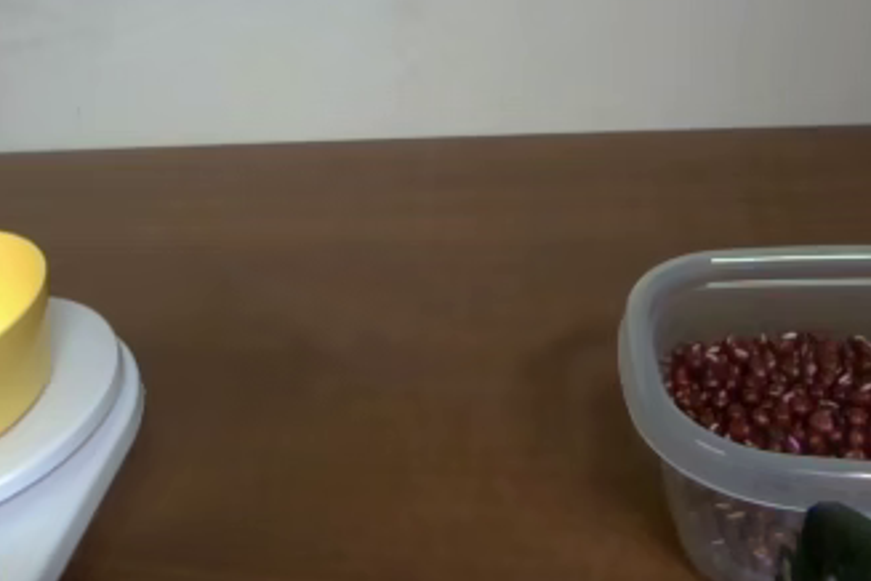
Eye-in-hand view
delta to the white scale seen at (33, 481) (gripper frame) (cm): 13.0 left, 14.6 down, 17.5 forward
